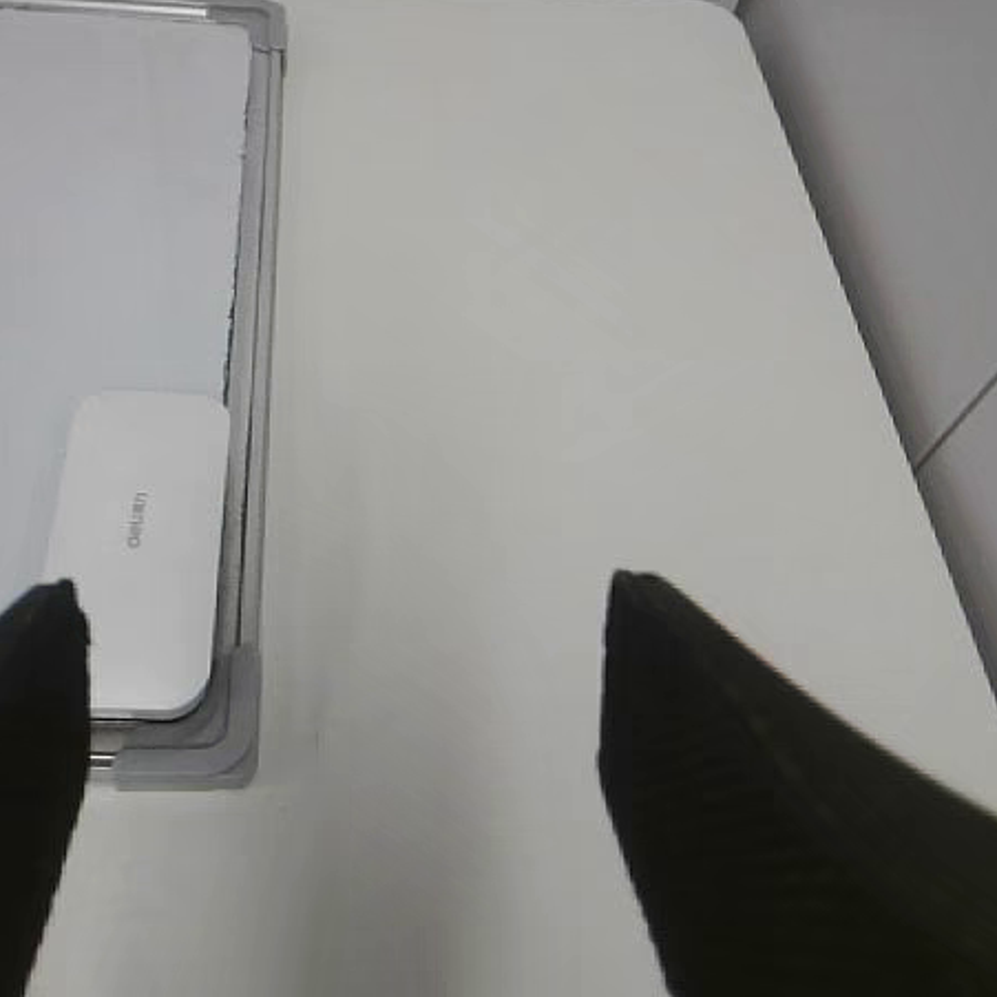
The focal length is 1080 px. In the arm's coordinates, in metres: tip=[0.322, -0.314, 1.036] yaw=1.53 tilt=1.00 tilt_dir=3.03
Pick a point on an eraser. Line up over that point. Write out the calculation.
Eraser: at (147, 553)
Spot straight below the gripper: (241, 966)
Offset right in the picture ~ -0.039 m
Offset up in the picture ~ 0.130 m
Picture right, in the arm's axes = (cos(yaw), sin(yaw)) = (cos(1.53), sin(1.53)) = (0.041, 0.999)
Picture up, in the arm's axes = (-sin(yaw), cos(yaw)) = (-0.999, 0.041)
Move = offset right * picture right + offset up * picture up = -0.039 * (0.041, 0.999) + 0.130 * (-0.999, 0.041) = (-0.131, -0.034) m
New position = tip + move = (0.322, -0.314) + (-0.131, -0.034) = (0.191, -0.348) m
Distance to move = sqrt((-0.131)**2 + (-0.034)**2) = 0.135 m
Lined up before moving (within 0.02 m)? 0.135 >= 0.02, so no
